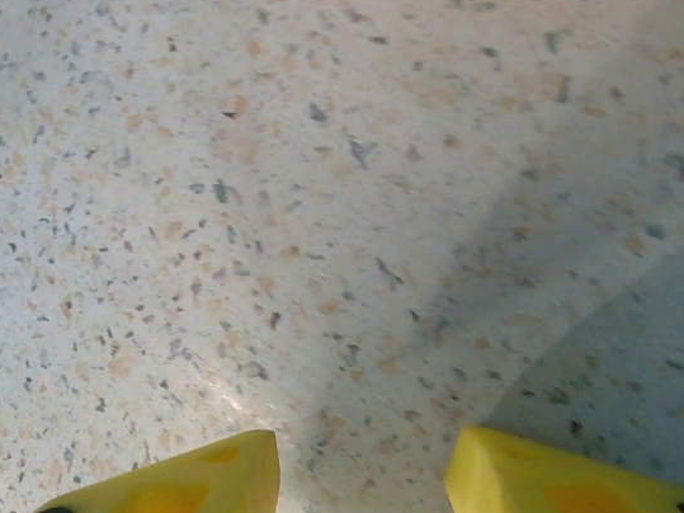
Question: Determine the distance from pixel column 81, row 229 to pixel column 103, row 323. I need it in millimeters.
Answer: Roughly 23 millimeters.

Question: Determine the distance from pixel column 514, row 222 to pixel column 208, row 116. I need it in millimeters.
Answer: Roughly 67 millimeters.

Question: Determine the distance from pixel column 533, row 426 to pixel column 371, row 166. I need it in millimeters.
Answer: Roughly 55 millimeters.

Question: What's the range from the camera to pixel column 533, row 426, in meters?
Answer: Roughly 0.085 meters.

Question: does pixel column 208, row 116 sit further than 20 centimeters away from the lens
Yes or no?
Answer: No.

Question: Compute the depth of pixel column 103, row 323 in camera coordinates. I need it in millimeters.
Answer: Roughly 119 millimeters.

